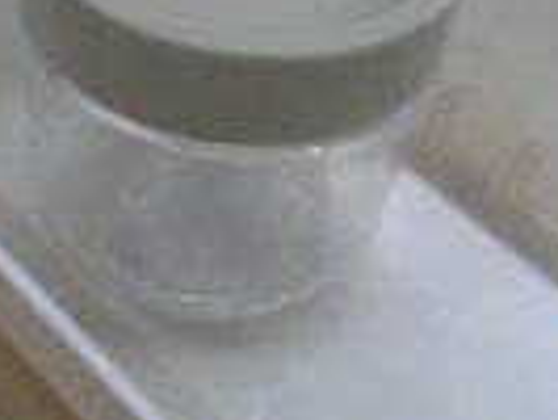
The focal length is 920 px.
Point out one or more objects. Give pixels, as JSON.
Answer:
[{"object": "clear glass jar", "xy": [228, 81]}]

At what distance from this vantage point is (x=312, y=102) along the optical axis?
0.15 m

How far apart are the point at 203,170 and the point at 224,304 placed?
43 millimetres

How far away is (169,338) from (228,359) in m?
0.01

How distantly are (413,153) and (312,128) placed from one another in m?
0.11

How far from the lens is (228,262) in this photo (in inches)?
7.20

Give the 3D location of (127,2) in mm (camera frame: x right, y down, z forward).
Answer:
(-24, -32, 145)

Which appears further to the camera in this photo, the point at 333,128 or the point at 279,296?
the point at 279,296

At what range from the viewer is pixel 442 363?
0.22m

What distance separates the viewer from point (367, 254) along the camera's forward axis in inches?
9.24

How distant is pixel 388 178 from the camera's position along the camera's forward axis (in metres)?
0.19

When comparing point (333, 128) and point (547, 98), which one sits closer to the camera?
point (333, 128)

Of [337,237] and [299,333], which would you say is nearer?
[337,237]

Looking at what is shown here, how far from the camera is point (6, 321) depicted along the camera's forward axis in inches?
7.19

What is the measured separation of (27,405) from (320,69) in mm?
102

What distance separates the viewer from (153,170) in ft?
0.53

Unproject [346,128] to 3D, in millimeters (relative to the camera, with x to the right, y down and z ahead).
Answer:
(11, -13, 156)

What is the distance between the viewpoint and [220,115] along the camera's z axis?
14.8 cm
